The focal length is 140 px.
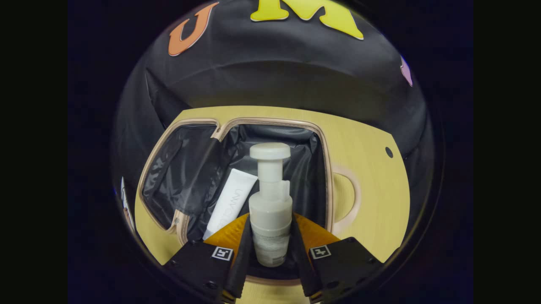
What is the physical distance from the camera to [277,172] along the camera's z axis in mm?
97

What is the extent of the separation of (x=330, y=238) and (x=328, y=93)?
57.6cm

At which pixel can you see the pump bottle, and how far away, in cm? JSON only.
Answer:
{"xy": [270, 211], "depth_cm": 9.7}

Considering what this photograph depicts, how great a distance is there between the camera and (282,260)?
0.112 m

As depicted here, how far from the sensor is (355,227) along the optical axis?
233 mm

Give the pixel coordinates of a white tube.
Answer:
(232, 202)

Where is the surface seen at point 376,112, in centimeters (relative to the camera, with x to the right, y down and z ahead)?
(49.8, -27.3, 45.5)

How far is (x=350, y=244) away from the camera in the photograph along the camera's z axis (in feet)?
0.208

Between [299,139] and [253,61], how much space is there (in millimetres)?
341

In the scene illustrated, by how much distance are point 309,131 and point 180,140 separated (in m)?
0.398

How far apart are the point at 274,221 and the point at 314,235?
0.114 ft

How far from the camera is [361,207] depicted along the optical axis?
26.0 cm

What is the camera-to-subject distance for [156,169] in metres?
0.311

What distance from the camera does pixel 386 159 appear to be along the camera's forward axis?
0.334 metres

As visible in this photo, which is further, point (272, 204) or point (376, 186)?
point (376, 186)

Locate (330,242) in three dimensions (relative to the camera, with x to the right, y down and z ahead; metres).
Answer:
(0.043, 0.063, 0.076)

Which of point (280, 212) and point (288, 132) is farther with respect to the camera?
point (288, 132)

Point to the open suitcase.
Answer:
(325, 168)

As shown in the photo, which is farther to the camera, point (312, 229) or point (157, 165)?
point (157, 165)

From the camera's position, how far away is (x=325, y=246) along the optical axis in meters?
0.068
